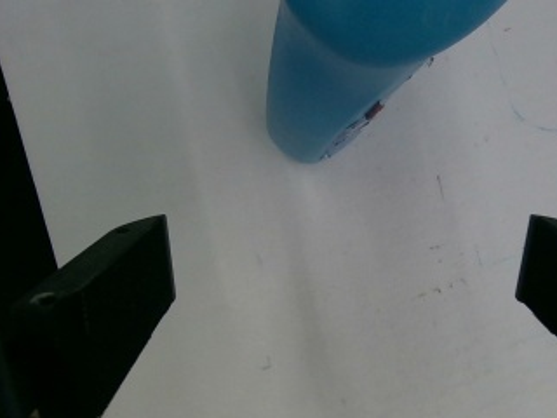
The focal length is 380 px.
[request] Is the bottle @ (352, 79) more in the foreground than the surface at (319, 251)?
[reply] Yes
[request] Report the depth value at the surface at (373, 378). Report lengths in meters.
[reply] Around 0.234 meters
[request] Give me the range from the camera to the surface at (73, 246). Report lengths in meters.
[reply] Around 0.233 meters
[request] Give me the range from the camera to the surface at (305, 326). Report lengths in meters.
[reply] Around 0.234 meters
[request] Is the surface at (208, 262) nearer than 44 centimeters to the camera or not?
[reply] Yes
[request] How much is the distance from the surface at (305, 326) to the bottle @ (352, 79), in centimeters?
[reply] Around 17.5 centimeters
